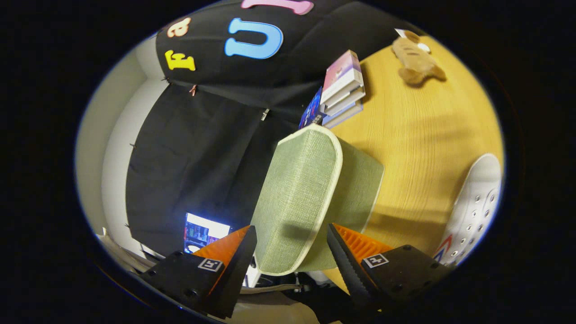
Operator: Please report how much more distance separates the camera from pixel (175, 199) than from the green box at (310, 193). A rough figure will do.
Robot: Roughly 27 in.
Operator: What is the Euclidean distance between pixel (212, 183) and pixel (320, 186)? A rough figure will do.
Robot: Roughly 40 in.
Operator: What's the distance to pixel (294, 266) from the camera position? A rough figure will do.
Robot: Roughly 7 in.
Operator: Distance from camera: which is greater, pixel (207, 198) or pixel (382, 182)?
Robot: Pixel (207, 198).
Operator: From the camera's point of view, is pixel (320, 186) or pixel (230, 224) farther away?
Robot: Pixel (230, 224).
Operator: How far is pixel (212, 183) from me, looking through this camera? A rough figure will do.
Robot: Roughly 38 in.
Operator: Let me check the distance from the green box at (310, 193) to pixel (294, 266). A rough figure will do.
Robot: Roughly 5 in.
